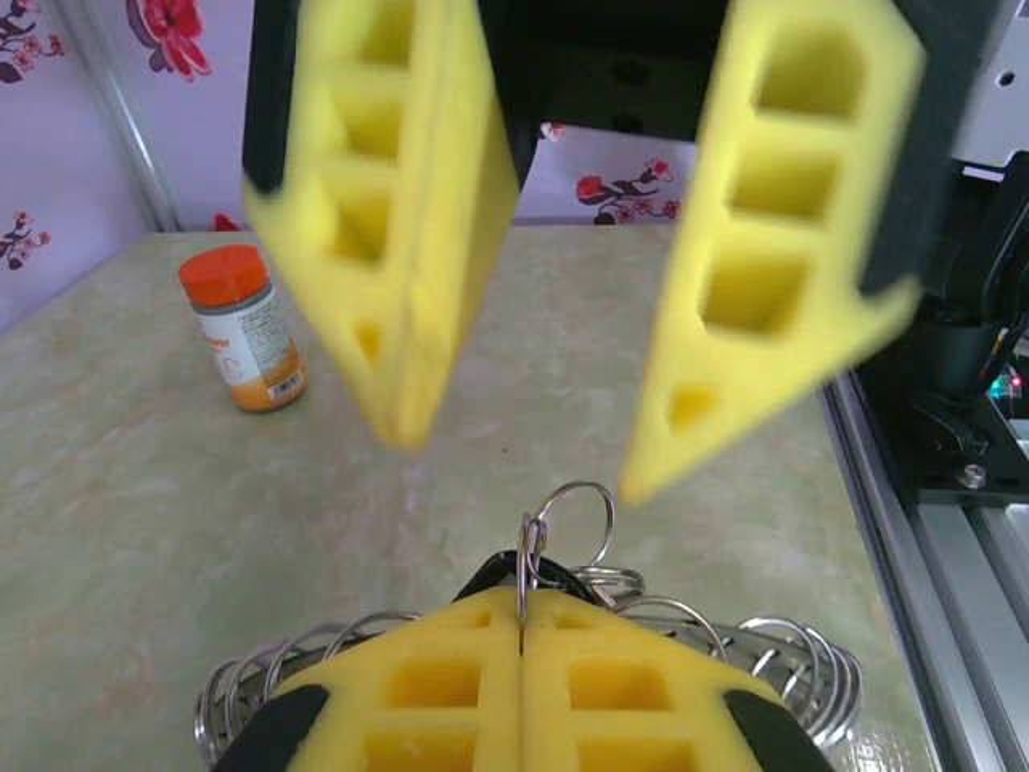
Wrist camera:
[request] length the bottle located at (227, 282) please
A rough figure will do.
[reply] ~11 centimeters
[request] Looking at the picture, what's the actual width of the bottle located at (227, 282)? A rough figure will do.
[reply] ~5 centimeters
